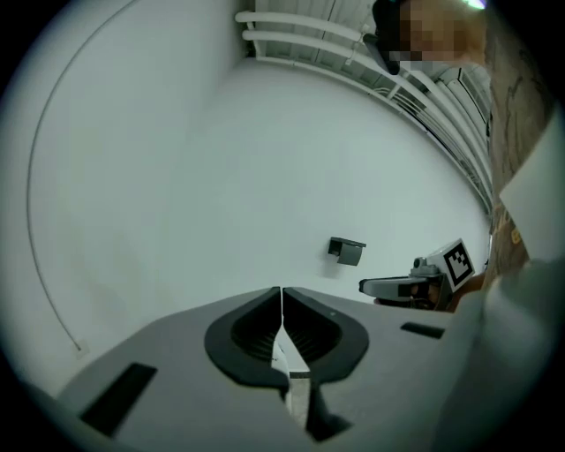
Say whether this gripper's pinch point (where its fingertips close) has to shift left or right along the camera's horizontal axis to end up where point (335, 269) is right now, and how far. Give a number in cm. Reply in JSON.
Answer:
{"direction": "right", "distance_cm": 30.6}

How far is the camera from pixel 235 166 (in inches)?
28.82

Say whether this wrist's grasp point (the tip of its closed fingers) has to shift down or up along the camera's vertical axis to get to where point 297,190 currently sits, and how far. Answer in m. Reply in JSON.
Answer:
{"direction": "up", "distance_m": 0.246}

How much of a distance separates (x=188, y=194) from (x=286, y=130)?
73.9cm

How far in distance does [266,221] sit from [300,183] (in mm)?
296

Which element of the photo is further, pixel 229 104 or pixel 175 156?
pixel 229 104

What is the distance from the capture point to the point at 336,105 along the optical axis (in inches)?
31.80

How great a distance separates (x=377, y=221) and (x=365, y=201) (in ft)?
0.522

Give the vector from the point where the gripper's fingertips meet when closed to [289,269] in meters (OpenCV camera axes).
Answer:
(0.030, 0.204, 0.611)

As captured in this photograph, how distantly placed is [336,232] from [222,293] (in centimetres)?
76.1

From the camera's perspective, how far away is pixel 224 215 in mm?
713

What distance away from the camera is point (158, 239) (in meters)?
0.660

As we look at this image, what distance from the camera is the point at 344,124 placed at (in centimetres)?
79.7

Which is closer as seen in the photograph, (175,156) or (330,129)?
(175,156)

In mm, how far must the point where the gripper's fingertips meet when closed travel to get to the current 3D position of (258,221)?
634

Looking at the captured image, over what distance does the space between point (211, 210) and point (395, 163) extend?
1362 millimetres

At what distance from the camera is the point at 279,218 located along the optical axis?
0.733 m

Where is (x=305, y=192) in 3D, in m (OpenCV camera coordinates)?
(0.131, -0.184, 0.750)

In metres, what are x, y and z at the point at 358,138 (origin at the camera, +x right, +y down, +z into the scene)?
(0.560, -0.628, 0.798)

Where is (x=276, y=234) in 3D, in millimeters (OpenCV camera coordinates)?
(-30, 59, 728)

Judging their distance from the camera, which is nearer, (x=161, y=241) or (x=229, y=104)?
(x=161, y=241)

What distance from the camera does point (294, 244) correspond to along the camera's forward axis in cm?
73.2

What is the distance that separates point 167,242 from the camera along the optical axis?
669 mm

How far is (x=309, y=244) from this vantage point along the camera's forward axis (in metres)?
0.738

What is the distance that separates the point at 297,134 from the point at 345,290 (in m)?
1.037
